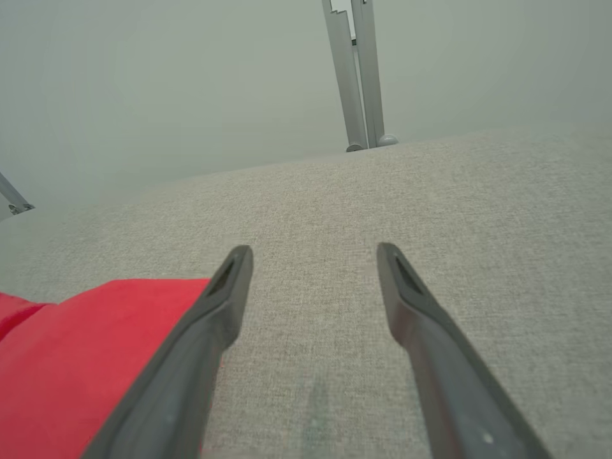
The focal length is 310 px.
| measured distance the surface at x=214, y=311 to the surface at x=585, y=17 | 67.8 cm. |
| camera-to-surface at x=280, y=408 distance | 15.1 cm. |
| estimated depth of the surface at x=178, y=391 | 6.2 cm. |
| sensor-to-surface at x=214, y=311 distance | 8.0 cm. |
